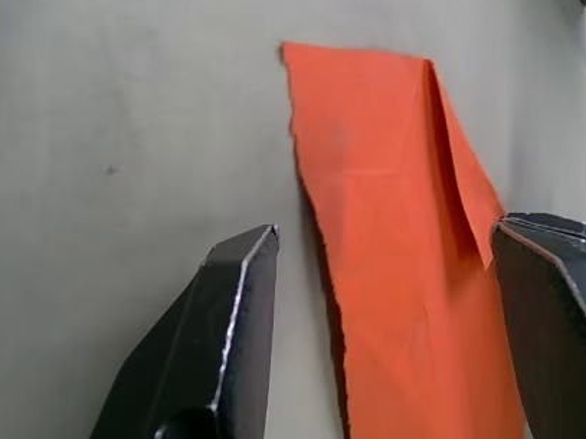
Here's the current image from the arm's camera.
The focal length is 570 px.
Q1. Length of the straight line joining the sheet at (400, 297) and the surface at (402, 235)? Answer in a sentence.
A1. As the crow flies, the sheet at (400, 297) to the surface at (402, 235) is 1.7 cm.

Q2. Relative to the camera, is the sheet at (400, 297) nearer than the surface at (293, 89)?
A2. No.

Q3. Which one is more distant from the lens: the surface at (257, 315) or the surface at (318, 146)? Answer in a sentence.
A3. Of the surface at (257, 315) and the surface at (318, 146), the one with the larger depth is the surface at (318, 146).

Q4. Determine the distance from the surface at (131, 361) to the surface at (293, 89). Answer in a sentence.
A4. From the surface at (131, 361) to the surface at (293, 89) it is 7.8 cm.

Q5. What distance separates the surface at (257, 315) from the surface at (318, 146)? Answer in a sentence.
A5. Taking depth into account, the surface at (257, 315) and the surface at (318, 146) are 6.2 cm apart.

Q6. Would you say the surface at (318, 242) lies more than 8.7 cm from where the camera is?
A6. Yes.

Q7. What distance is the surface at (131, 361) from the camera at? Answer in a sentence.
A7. In this image, the depth of the surface at (131, 361) is roughly 6.6 cm.

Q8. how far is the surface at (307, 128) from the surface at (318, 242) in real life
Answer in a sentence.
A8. The distance from the surface at (318, 242) to the surface at (307, 128) is 2.6 cm.

